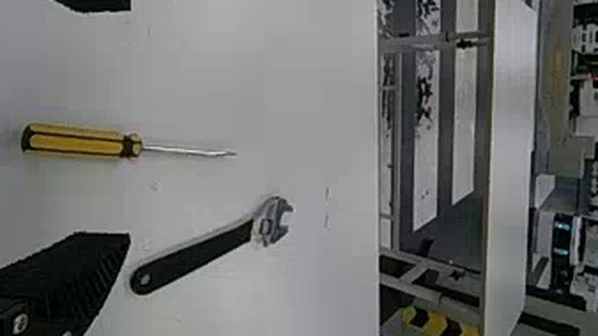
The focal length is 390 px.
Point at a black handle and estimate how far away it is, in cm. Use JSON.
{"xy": [161, 271], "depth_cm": 32.4}
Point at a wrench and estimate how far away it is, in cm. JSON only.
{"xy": [260, 229], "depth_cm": 40.6}
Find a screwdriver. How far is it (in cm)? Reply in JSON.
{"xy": [46, 138], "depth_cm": 24.6}
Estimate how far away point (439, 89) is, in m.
2.717
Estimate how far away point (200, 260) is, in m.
0.351
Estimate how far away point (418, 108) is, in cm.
246.6
